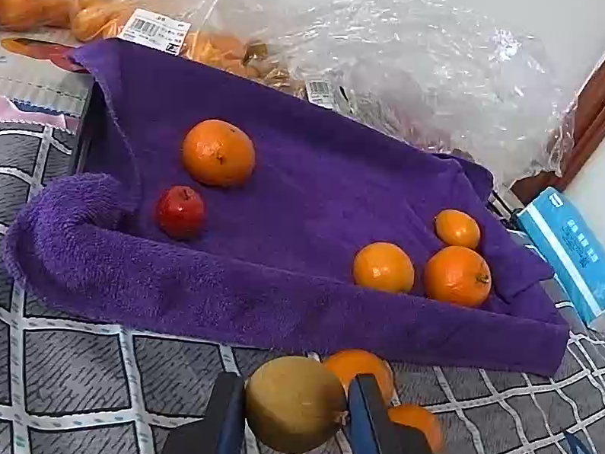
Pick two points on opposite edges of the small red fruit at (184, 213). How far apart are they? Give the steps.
Physical size ≈ 2.3 cm
Edges: (155, 213), (205, 213)
Size in the image = 205 - 155 = 50 px
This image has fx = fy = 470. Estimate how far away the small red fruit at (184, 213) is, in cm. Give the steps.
Depth = focal length × physical size / size in the image = 470 × 2.3 / 50 = 21.6 cm
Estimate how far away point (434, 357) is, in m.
0.242
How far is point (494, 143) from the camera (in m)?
0.536
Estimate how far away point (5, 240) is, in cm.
14.2
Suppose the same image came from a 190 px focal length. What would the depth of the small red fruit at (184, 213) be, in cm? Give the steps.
Depth = focal length × physical size / size in the image = 190 × 2.3 / 50 = 8.7 cm
